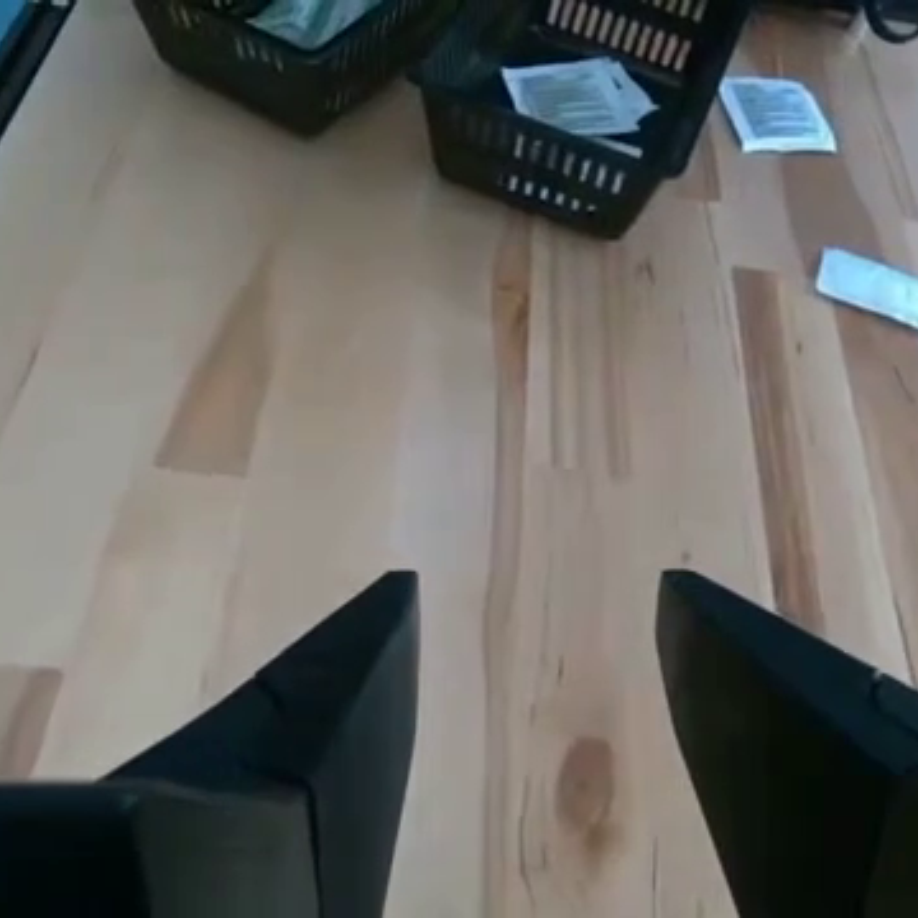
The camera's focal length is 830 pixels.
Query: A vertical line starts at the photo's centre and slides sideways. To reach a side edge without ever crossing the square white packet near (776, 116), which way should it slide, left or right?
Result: Left
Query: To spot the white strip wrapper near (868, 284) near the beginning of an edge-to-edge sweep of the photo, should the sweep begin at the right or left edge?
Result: Right
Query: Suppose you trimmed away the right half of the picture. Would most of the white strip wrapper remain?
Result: No
